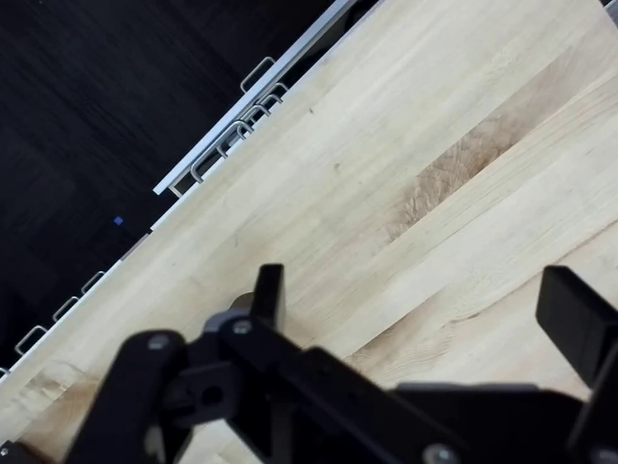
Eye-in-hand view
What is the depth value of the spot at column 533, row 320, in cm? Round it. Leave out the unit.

56

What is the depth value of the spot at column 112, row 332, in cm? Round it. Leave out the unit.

61

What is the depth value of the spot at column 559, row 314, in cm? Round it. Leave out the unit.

14

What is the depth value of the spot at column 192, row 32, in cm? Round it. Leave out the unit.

128

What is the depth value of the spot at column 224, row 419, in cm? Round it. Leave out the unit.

12

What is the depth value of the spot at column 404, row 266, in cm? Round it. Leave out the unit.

55

